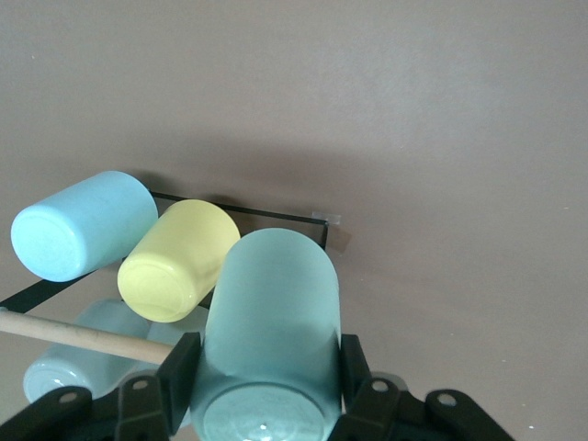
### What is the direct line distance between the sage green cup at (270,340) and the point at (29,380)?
My estimate is 259 millimeters.

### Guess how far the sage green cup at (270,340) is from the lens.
Approximately 125 millimeters.

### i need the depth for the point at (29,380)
Maybe 273 millimeters.

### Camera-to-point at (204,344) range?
Looks like 140 millimeters.

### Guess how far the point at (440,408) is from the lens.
Maybe 101 millimeters.

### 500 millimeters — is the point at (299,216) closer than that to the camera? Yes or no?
yes

